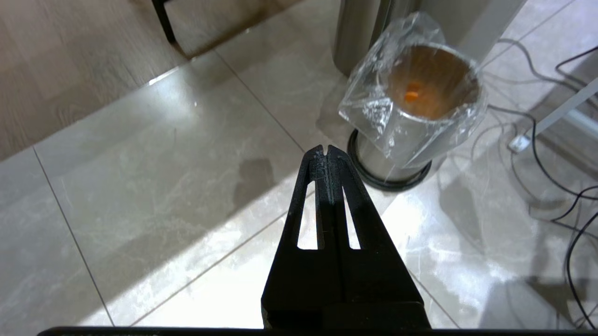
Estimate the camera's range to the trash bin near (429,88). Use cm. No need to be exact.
Close to 73 centimeters.

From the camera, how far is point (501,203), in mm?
Looks like 815 millimeters.

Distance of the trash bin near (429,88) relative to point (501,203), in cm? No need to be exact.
Looks like 38 centimeters.

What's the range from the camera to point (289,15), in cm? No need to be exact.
Looks like 117 centimeters.

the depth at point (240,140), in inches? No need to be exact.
Roughly 36 inches from the viewpoint.

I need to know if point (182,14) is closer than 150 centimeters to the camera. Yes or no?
yes

